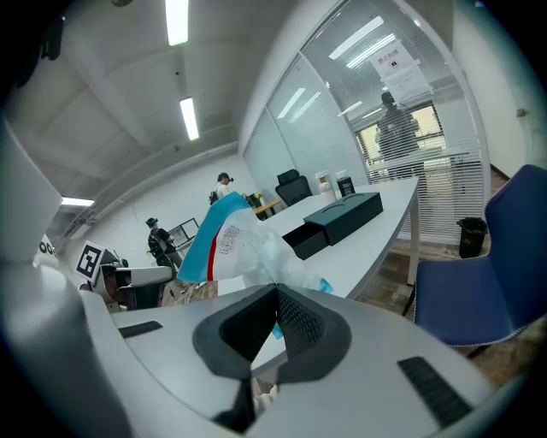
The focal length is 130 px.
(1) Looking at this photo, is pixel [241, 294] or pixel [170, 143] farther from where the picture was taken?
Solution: pixel [170, 143]
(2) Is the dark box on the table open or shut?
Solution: The dark box is open, with its inner part slid out.
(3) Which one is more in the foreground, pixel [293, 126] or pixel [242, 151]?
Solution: pixel [293, 126]
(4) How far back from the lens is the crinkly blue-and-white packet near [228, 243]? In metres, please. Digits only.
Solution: 0.12
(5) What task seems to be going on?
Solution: The gripper seems to be picking up or moving a blue and white plastic packet.
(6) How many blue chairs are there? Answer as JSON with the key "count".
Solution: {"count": 1}
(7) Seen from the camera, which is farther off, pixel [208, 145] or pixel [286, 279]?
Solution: pixel [208, 145]
